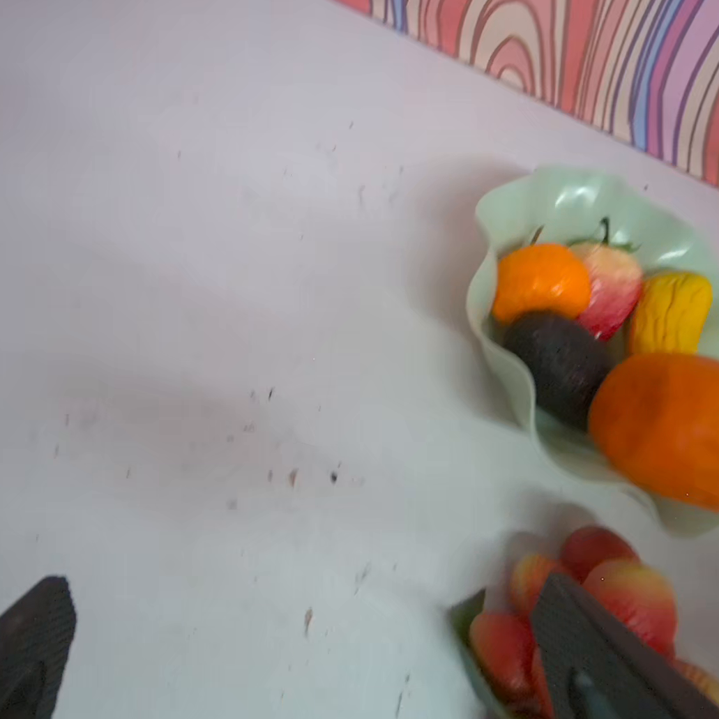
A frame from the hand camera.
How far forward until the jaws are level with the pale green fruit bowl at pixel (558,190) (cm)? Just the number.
27
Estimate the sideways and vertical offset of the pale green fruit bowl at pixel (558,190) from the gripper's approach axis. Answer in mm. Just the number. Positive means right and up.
+189, +28
